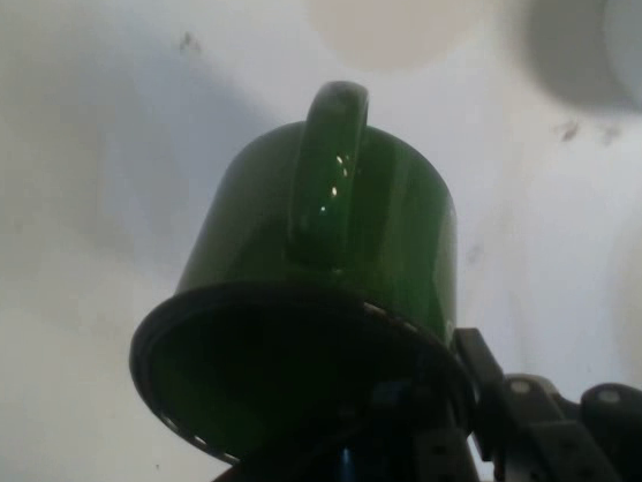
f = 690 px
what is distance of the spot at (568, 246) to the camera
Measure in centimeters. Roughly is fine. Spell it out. Thirty-seven centimetres
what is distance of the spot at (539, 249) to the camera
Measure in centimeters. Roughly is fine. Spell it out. Thirty-seven centimetres
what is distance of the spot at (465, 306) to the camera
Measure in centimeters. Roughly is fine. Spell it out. Thirty-eight centimetres
